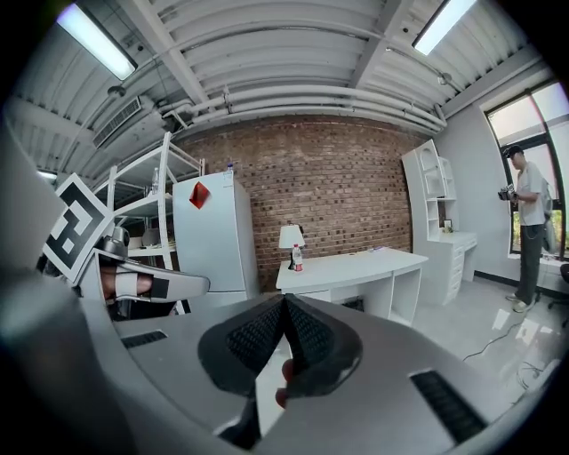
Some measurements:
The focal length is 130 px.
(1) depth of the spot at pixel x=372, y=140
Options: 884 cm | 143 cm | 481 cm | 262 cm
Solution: 143 cm
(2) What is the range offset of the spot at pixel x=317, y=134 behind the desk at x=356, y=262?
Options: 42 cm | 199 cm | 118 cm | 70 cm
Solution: 42 cm
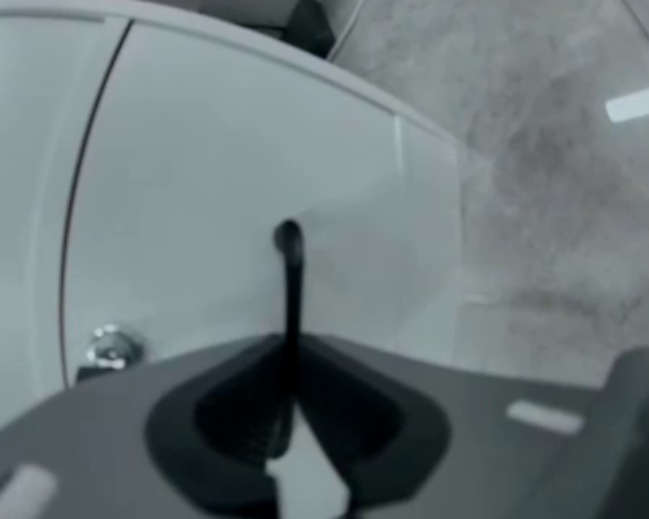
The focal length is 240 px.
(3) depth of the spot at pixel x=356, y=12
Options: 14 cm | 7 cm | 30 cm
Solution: 30 cm
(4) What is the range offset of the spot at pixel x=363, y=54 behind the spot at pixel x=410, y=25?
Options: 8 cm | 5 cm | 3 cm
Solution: 8 cm
